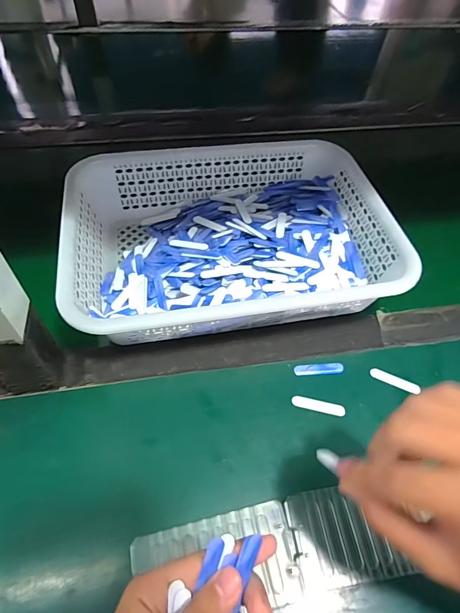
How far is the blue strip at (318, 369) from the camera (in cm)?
39.6
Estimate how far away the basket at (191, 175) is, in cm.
45.4
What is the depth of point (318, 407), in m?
0.37
